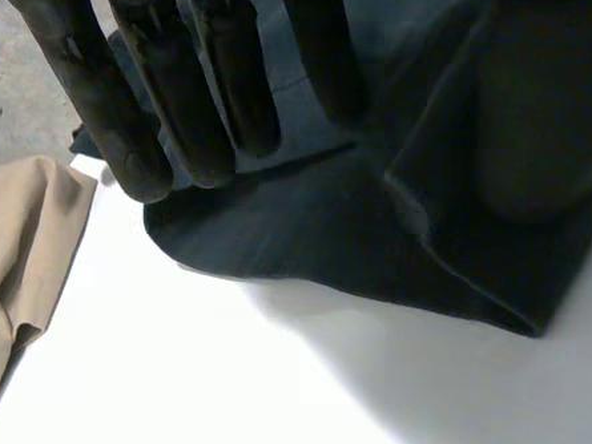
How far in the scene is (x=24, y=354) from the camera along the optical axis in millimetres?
330

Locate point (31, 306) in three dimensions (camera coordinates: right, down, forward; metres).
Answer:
(-0.170, 0.054, 0.336)

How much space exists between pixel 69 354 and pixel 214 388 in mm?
125

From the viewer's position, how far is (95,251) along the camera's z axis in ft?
1.17

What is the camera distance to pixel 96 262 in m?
0.34

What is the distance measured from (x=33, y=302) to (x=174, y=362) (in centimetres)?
15.5

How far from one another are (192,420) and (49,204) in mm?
251

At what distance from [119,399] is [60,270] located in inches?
5.92

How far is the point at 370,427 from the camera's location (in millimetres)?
168

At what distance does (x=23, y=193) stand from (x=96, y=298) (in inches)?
5.44

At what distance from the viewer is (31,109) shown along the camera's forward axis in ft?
2.13

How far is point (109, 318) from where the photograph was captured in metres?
0.29

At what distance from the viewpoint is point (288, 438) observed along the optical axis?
0.18 m

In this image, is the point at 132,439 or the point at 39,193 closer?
the point at 132,439

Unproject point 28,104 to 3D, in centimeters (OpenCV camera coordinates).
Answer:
(-33.2, -14.6, 64.7)

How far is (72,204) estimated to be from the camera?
413mm

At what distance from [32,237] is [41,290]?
0.176ft

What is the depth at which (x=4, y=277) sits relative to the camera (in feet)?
1.20

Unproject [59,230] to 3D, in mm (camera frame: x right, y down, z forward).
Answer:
(-173, 6, 382)
